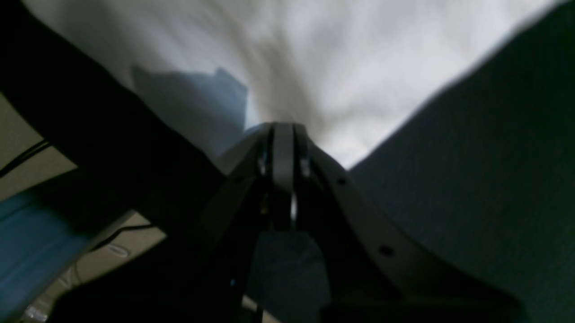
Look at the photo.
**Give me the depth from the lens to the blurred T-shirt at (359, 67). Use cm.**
12.1 cm

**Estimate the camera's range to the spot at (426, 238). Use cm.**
15.3 cm

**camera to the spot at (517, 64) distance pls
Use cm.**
12.6 cm

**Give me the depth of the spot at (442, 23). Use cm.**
11.8 cm

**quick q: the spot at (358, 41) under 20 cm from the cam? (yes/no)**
Yes

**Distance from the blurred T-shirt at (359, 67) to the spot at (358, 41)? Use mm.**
12 mm

